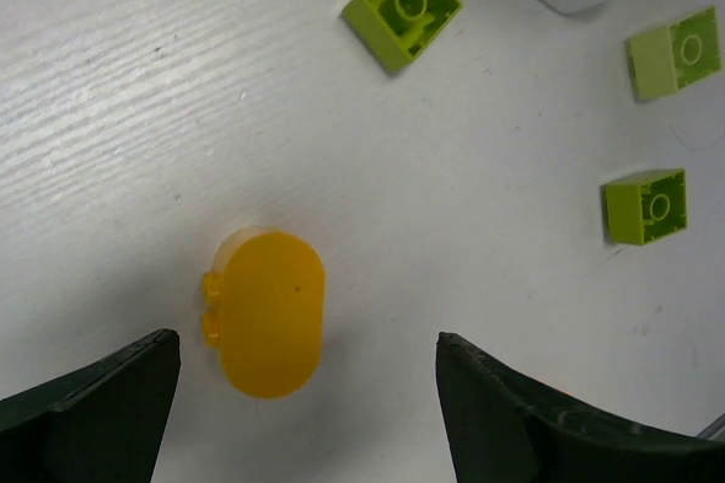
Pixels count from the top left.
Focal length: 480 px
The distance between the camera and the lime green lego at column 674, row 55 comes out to 0.224 m.
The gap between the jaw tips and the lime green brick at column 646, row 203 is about 0.201 m.
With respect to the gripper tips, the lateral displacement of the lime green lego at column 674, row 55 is 0.169 m to the right.
